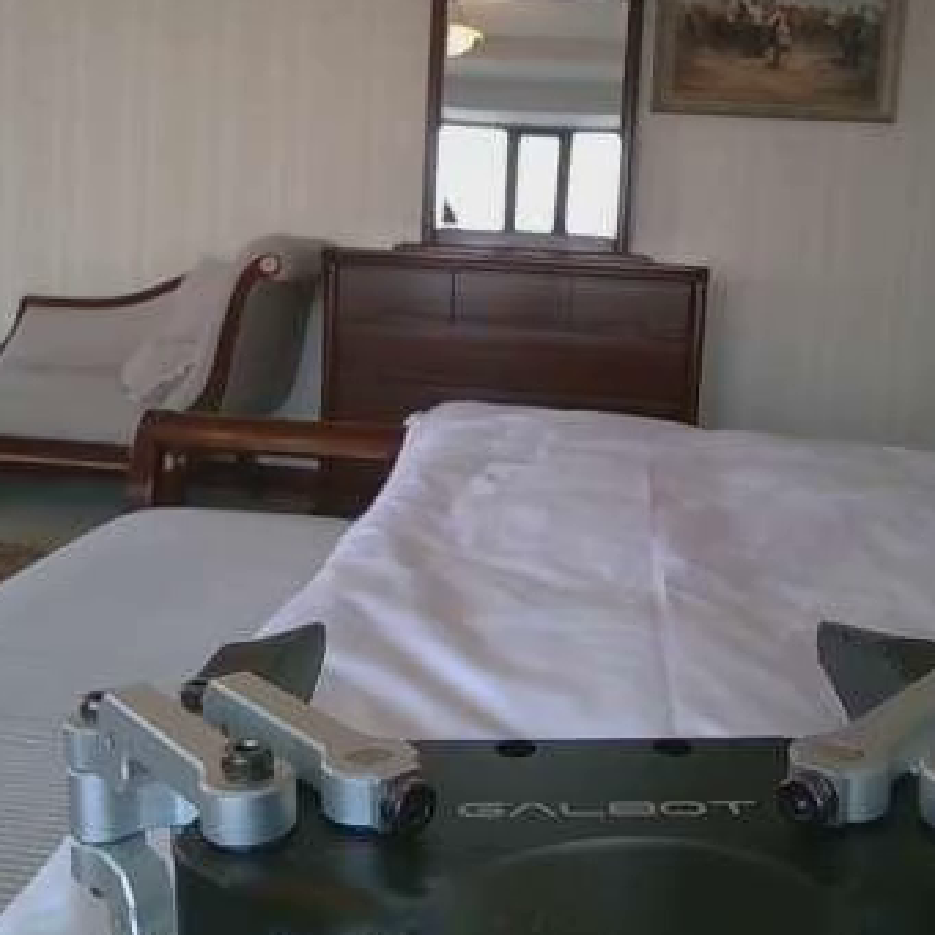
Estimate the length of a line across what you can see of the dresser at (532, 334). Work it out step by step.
Real size ≈ 111.3 cm
Edges: (327, 334), (700, 334)
Size in the image = 700 − 327 = 373 px
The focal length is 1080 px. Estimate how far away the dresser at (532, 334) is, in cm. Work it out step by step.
Distance from the camera = focal length × real size / size in the image = 1080 × 111.3 / 373 = 322.3 cm
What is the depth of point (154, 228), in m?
3.75
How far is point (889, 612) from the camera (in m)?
0.85
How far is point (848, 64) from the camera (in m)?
3.52
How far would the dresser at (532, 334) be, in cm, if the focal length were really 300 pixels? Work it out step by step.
Distance from the camera = focal length × real size / size in the image = 300 × 111.3 / 373 = 89.5 cm
